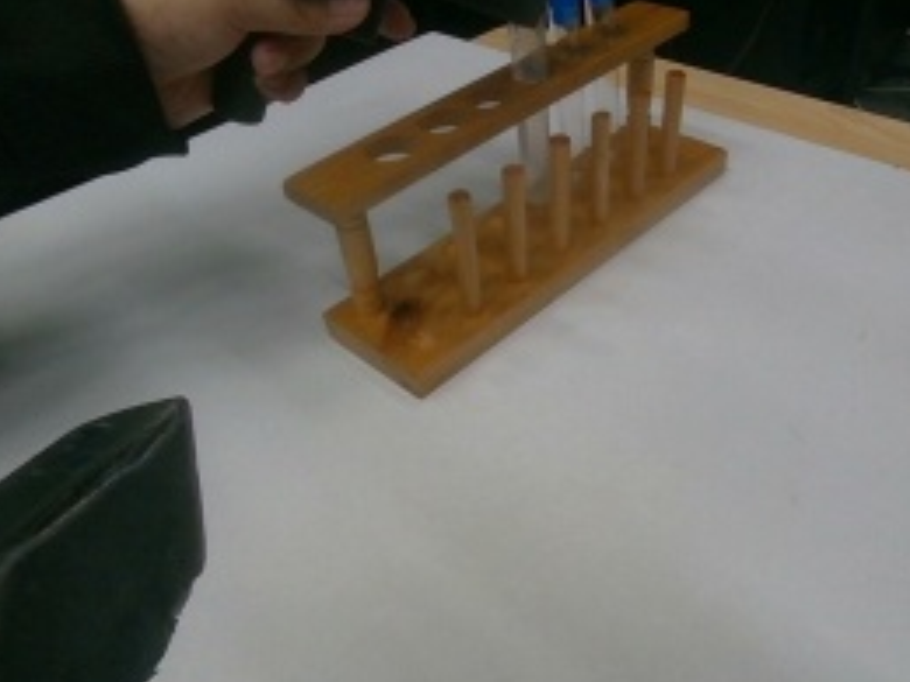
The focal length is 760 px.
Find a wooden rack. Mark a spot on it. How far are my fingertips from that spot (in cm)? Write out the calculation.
Where the fingertips would meet: at (552, 428), depth ≈ 11.2 cm
Wooden rack: at (425, 313), depth ≈ 34.7 cm
Forward = object depth − fingertip depth = 34.7 − 11.2 = 23.5 cm
Right of the fingertips ≈ -3.9 cm
Down from the fingertips ≈ -3.9 cm
Straight-line distance = √(forward² + right² + down²) = √(23.5² + (-3.9)² + (-3.9)²) = 24.1 cm
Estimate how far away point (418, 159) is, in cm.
30.9
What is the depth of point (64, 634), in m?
0.062
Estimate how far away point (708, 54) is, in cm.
153.0
